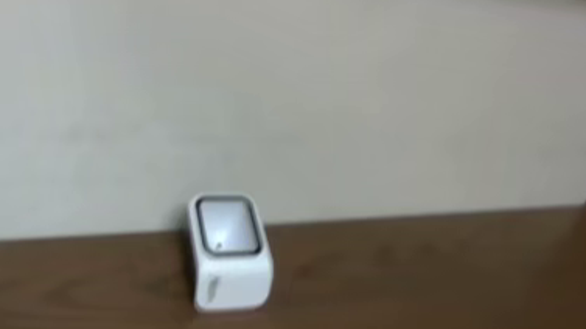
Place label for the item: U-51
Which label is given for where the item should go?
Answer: The item should go to U-51.
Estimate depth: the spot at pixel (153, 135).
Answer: 57.4 cm
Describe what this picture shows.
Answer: A slightly blurry view shows a small white object with a dark-rimmed, rounded square face sitting on a brown surface in front of a plain pale wall.
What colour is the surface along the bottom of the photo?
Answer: The surface along the bottom is brown.
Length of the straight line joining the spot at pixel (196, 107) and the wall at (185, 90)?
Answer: 2.6 cm
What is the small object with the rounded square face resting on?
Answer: It is resting on a flat surface that looks like wood, next to the wall.
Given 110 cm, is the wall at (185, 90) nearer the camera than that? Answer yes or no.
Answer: yes
